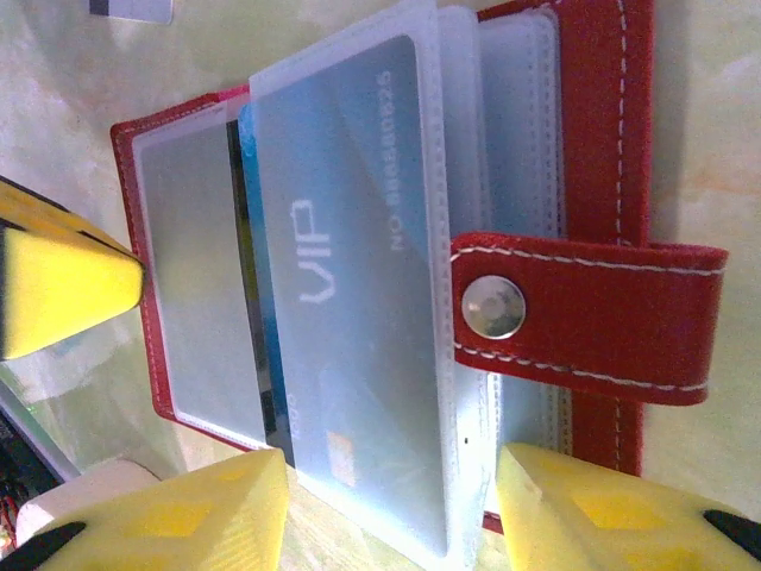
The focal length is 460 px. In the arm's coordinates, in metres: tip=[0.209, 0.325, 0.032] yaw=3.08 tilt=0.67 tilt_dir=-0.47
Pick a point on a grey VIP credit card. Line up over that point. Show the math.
Grey VIP credit card: pixel (345, 275)
Going straight down, the gripper lands at: (392, 467)
Error right in the picture ≈ -0.007 m
Error up in the picture ≈ 0.040 m
Picture right, in the arm's axes = (cos(yaw), sin(yaw)) = (cos(3.08), sin(3.08)) = (-0.998, 0.062)
Picture up, in the arm's axes = (-sin(yaw), cos(yaw)) = (-0.062, -0.998)
Move = error right × picture right + error up × picture up = -0.007 × (-0.998, 0.062) + 0.040 × (-0.062, -0.998) = (0.005, -0.040) m
Target = tip + move = (0.209, 0.325) + (0.005, -0.040) = (0.214, 0.285) m
Distance to move = √(0.005² + (-0.040)²) = 0.040 m
Lined up before moving (within 0.02 m)? 0.040 ≥ 0.02, so no
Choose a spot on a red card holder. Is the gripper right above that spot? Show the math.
Red card holder: pixel (595, 143)
Going straight down, the gripper lands at: (392, 467)
Error right in the picture ≈ 0.032 m
Error up in the picture ≈ 0.061 m
Picture right, in the arm's axes = (cos(yaw), sin(yaw)) = (cos(3.08), sin(3.08)) = (-0.998, 0.062)
Picture up, in the arm's axes = (-sin(yaw), cos(yaw)) = (-0.062, -0.998)
Move = error right × picture right + error up × picture up = 0.032 × (-0.998, 0.062) + 0.061 × (-0.062, -0.998) = (-0.036, -0.059) m
Target = tip + move = (0.209, 0.325) + (-0.036, -0.059) = (0.173, 0.266) m
Distance to move = √((-0.036)² + (-0.059)²) = 0.069 m
Lined up (within 0.02 m)? 0.069 ≥ 0.02, so no
